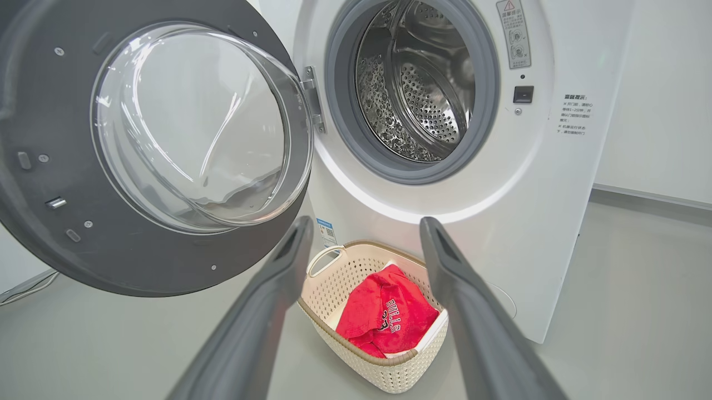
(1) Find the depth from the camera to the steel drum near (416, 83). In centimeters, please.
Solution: 72.1 cm
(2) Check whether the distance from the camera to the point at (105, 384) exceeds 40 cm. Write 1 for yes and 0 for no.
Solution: 1
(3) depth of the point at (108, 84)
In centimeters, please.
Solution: 26.7 cm
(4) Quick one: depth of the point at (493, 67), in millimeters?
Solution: 332 mm
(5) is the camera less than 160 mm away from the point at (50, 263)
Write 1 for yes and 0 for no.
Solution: 0
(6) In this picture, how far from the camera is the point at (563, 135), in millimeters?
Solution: 312 mm
